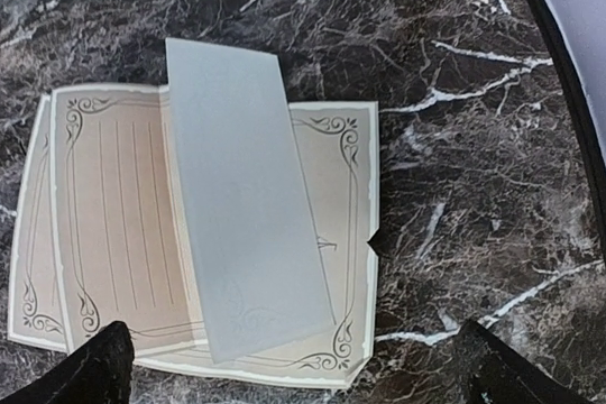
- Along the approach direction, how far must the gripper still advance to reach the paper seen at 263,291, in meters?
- The paper seen at 263,291 is 0.08 m ahead.
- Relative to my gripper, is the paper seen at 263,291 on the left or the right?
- For the paper seen at 263,291, it's left.
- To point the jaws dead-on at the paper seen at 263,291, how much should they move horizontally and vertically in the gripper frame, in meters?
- The gripper should go 0.02 m left and 0.07 m down.
